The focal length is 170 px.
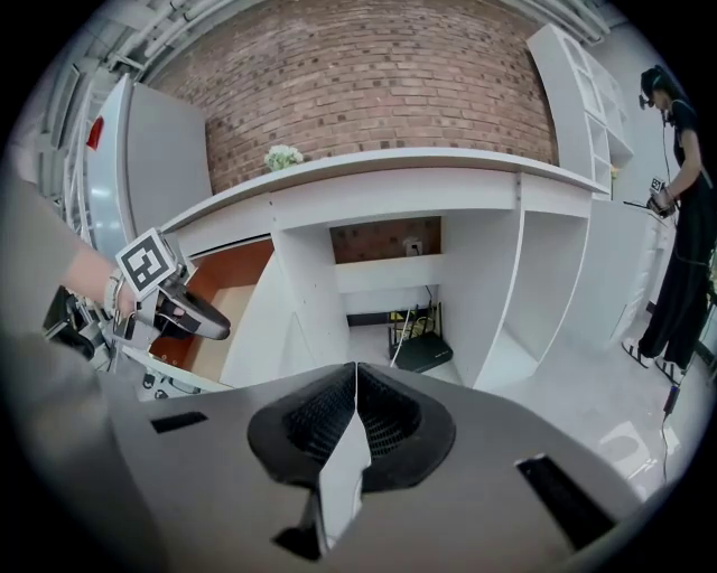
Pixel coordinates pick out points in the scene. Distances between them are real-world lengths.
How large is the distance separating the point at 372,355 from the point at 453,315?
421 millimetres

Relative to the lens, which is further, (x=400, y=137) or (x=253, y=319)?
(x=400, y=137)

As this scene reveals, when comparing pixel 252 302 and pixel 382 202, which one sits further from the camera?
pixel 382 202

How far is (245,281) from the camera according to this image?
0.419 meters

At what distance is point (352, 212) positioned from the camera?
11.62 inches

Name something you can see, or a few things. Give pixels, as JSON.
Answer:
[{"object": "brick wall", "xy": [370, 78]}]

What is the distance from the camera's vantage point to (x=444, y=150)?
0.184 m

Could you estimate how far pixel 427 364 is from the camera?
0.656m

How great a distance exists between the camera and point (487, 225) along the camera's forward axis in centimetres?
38.1

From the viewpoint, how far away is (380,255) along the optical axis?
89.1 centimetres

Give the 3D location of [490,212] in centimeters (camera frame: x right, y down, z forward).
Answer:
(34.2, -18.6, 35.9)

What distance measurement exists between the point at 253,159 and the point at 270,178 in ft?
2.693

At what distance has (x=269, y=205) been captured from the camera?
286mm

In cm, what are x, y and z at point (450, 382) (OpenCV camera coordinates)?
(37.9, 40.8, 59.1)

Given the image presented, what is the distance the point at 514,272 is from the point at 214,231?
0.693 metres

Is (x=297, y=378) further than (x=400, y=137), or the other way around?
(x=400, y=137)

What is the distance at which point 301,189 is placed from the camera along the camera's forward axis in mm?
278

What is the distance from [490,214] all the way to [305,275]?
51.5 cm
